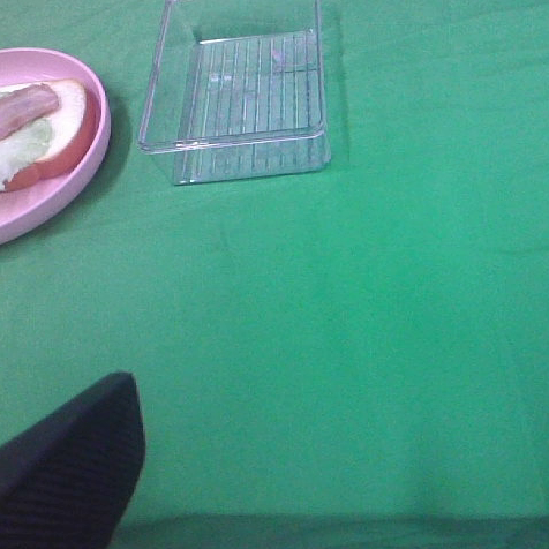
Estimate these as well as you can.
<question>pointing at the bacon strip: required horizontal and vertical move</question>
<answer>0.240 m left; 0.021 m up.</answer>
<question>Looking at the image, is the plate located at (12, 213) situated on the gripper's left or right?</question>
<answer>Left.</answer>
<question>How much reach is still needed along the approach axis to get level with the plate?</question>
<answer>About 0.311 m.</answer>
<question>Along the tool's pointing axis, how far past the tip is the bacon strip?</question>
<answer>About 0.369 m.</answer>
